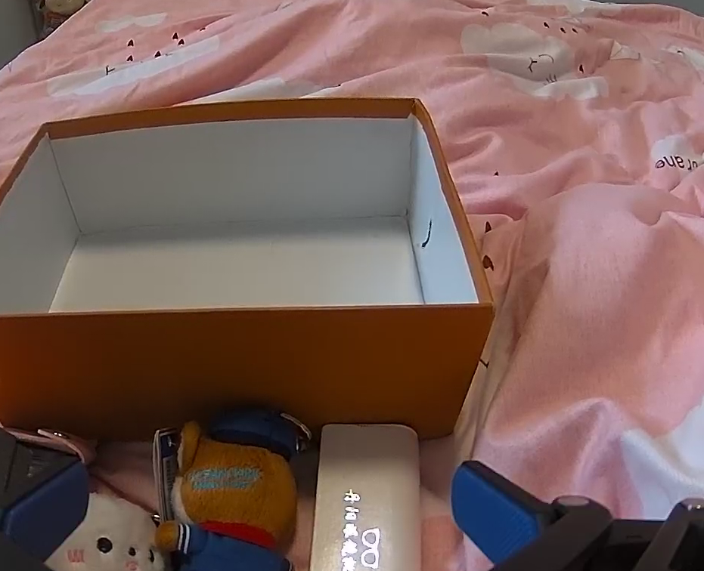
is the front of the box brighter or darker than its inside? darker, front is in shadow
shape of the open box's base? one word rectangular
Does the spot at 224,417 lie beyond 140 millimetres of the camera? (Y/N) Y
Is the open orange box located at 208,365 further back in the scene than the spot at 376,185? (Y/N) N
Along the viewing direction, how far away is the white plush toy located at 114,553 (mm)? 217
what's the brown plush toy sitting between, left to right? white plush toy and pale case
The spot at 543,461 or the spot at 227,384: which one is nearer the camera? spot at 543,461
